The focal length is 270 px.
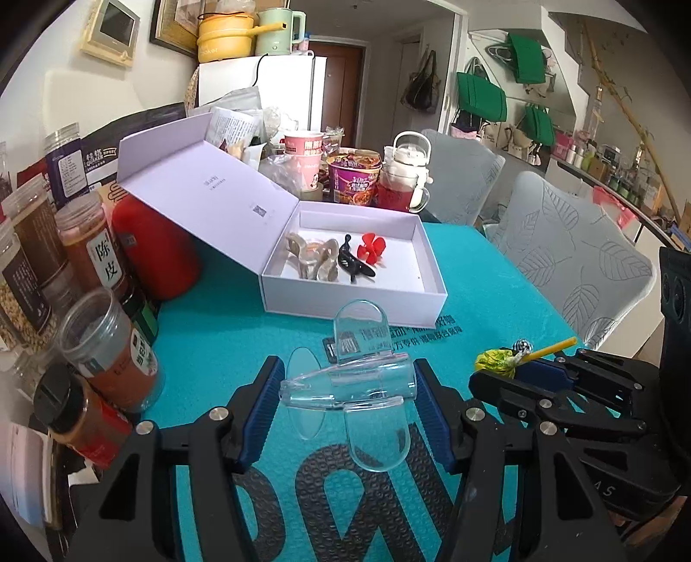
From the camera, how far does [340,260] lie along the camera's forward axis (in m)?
0.412

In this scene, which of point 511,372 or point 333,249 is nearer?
point 511,372

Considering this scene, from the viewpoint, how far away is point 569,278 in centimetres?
43.9

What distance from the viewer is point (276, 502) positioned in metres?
0.165

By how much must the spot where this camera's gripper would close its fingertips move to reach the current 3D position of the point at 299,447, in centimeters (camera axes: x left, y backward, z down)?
(4.0, -7.7, 10.4)

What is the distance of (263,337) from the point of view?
0.298 m

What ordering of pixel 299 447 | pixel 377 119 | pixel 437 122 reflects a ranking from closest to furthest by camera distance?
pixel 299 447 → pixel 437 122 → pixel 377 119

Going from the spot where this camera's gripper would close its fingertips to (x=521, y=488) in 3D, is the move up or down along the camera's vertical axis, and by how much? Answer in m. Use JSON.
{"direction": "down", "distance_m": 0.026}

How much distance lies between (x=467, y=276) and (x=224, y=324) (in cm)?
38.9

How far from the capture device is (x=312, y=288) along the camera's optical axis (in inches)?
11.85

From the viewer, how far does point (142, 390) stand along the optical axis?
0.637 feet

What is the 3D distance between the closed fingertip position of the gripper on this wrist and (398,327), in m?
0.213

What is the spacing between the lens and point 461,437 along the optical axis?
68 millimetres

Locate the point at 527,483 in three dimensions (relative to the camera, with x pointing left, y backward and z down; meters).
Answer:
(-0.054, -0.049, 0.057)

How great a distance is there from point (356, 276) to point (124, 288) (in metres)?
0.317

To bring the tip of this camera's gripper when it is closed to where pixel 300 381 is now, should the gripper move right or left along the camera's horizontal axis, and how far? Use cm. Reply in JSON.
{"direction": "left", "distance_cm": 1.8}

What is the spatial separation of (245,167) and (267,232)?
0.534 ft

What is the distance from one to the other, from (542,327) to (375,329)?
0.388 meters

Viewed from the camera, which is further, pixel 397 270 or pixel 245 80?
pixel 245 80

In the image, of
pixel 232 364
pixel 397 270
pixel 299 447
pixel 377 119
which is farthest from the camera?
pixel 377 119

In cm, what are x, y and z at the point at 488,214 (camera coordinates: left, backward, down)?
(-117.3, -187.0, -63.6)

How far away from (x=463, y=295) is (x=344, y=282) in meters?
0.188

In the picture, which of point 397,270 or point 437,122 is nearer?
point 397,270

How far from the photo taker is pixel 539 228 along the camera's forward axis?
0.506m

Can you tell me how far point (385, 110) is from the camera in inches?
105.10

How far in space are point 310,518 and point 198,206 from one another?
350mm

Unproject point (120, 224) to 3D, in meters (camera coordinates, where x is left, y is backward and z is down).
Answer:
(0.281, -0.236, -0.085)
